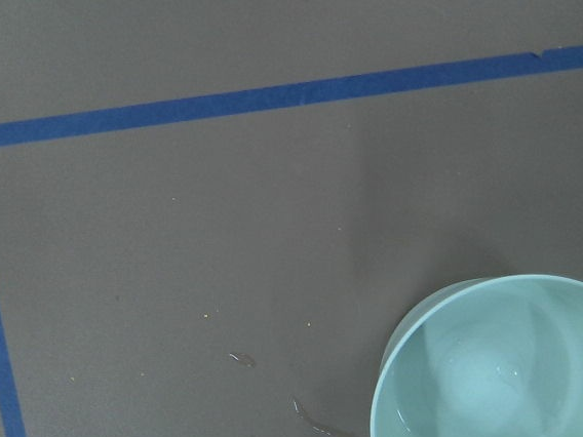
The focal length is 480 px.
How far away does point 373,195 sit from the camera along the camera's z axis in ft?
0.735

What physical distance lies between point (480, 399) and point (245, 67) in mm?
193

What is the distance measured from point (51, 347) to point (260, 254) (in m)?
0.112

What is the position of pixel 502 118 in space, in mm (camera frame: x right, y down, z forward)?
(97, -46, 219)

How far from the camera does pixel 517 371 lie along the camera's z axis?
0.737 feet

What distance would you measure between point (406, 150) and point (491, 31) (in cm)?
6.5

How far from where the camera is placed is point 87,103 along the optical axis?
223 mm

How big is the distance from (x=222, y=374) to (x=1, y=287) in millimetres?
114

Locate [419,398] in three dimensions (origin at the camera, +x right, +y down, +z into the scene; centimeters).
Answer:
(6.2, 8.7, 22.6)

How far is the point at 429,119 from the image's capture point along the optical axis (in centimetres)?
22.0

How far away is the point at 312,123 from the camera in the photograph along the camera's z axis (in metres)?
0.222

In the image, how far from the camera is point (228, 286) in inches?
9.03

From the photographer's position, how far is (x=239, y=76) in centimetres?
22.0

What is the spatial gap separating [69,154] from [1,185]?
1.41 inches

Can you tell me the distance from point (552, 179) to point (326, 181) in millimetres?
106

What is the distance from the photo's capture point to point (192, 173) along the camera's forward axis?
22.5 centimetres

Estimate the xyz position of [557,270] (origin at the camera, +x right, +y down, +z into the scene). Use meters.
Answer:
(0.128, 0.025, 0.226)

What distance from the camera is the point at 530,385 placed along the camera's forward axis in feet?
0.737
